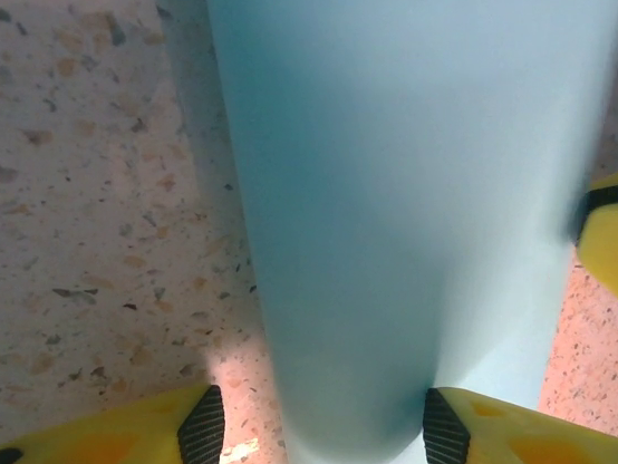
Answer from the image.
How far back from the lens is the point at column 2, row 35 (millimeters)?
62 mm.
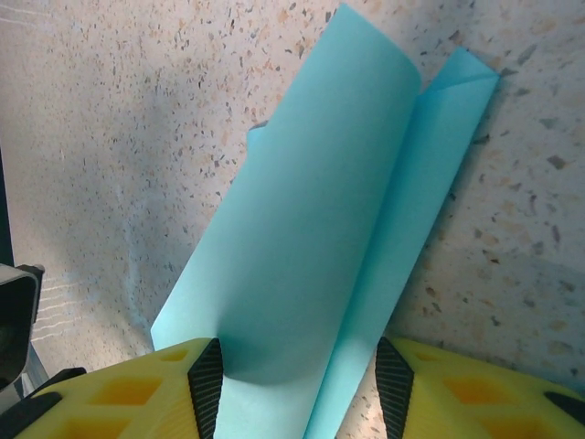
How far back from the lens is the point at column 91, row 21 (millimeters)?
217 mm.
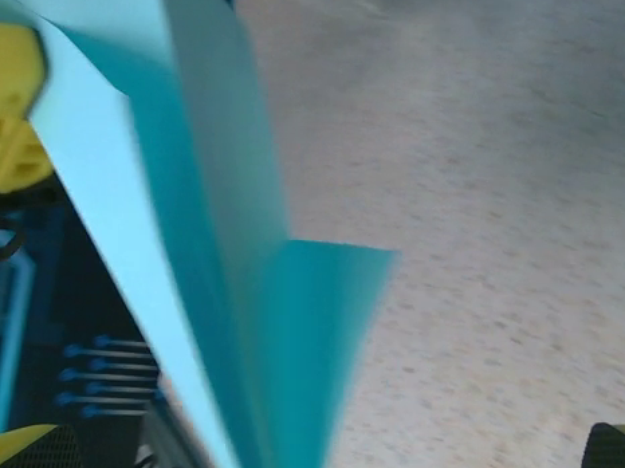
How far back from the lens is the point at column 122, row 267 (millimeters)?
138 mm.
